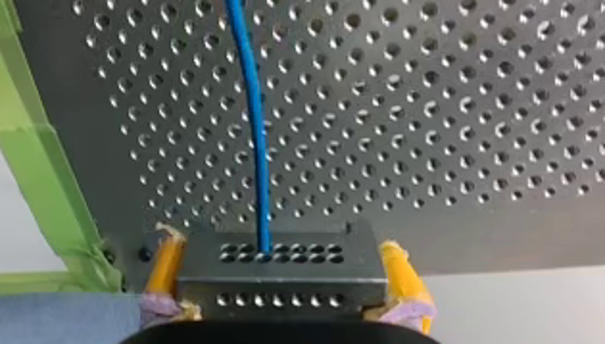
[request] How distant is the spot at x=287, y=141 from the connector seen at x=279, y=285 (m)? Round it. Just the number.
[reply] 0.26
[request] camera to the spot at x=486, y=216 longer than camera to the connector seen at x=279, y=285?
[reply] yes
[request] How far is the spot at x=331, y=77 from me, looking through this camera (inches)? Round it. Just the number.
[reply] 13
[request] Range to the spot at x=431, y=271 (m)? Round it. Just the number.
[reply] 0.42
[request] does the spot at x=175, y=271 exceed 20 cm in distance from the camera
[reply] no
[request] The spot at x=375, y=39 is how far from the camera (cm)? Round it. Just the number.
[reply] 33
